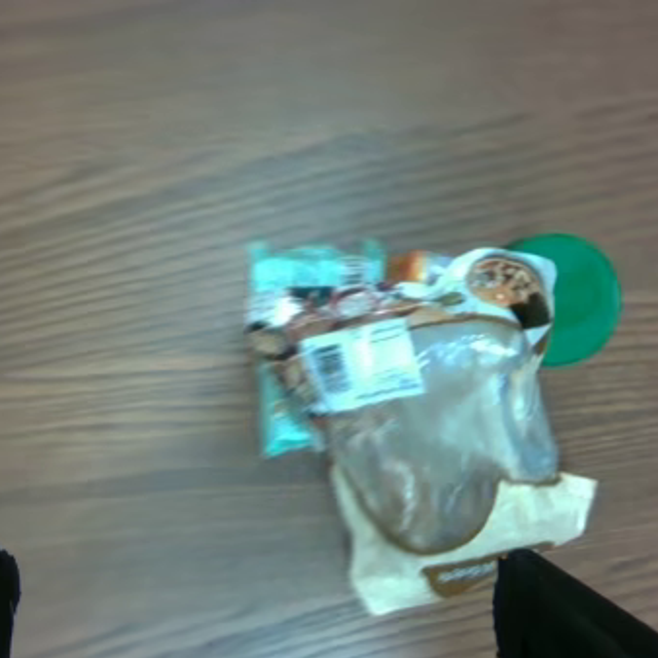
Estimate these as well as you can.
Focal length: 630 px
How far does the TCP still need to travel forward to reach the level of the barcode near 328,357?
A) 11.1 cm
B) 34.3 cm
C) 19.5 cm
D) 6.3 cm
C)
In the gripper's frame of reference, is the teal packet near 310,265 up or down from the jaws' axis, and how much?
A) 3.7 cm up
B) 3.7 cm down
B)
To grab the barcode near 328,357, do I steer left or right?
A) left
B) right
B)
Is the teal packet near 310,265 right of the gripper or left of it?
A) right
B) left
A)
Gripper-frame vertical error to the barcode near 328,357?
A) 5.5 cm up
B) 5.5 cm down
B)
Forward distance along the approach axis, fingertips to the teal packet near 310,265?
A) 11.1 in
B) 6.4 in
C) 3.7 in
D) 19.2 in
A)
